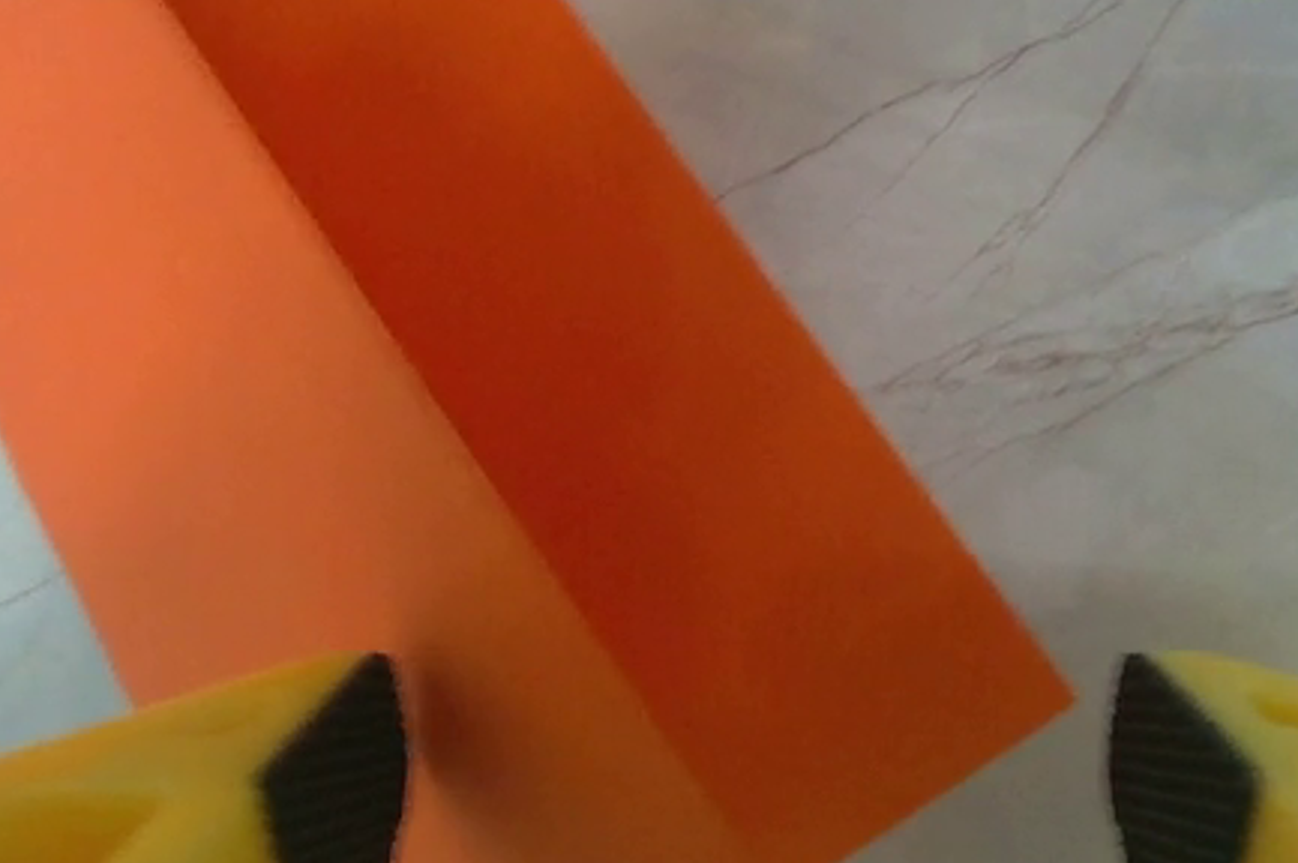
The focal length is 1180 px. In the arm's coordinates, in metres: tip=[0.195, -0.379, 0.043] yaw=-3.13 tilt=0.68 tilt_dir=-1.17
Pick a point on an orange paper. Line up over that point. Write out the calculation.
Orange paper: at (717, 504)
Where the gripper would land: (827, 664)
Gap right in the image ≈ -0.011 m
Gap up in the image ≈ 0.016 m
Image right, in the arm's axes = (cos(yaw), sin(yaw)) = (cos(-3.13), sin(-3.13)) = (-1.000, -0.012)
Image up, in the arm's axes = (-sin(yaw), cos(yaw)) = (0.012, -1.000)
Move = gap right · image right + gap up · image up = -0.011 · (-1.000, -0.012) + 0.016 · (0.012, -1.000) = (0.011, -0.016) m
New position = tip + move = (0.195, -0.379) + (0.011, -0.016) = (0.206, -0.395) m
Length of the move = √(0.011² + (-0.016)²) = 0.019 m
Already lined up (within 0.02 m)? 0.019 < 0.02, so yes
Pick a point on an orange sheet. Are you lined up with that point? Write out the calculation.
Orange sheet: at (259, 492)
Where the gripper would land: (827, 664)
Gap right in the image ≈ -0.058 m
Gap up in the image ≈ 0.018 m
Image right, in the arm's axes = (cos(yaw), sin(yaw)) = (cos(-3.13), sin(-3.13)) = (-1.000, -0.012)
Image up, in the arm's axes = (-sin(yaw), cos(yaw)) = (0.012, -1.000)
Move = gap right · image right + gap up · image up = -0.058 · (-1.000, -0.012) + 0.018 · (0.012, -1.000) = (0.058, -0.017) m
New position = tip + move = (0.195, -0.379) + (0.058, -0.017) = (0.253, -0.396) m
Length of the move = √(0.058² + (-0.017)²) = 0.060 m
Lined up (within 0.02 m)? 0.060 ≥ 0.02, so no
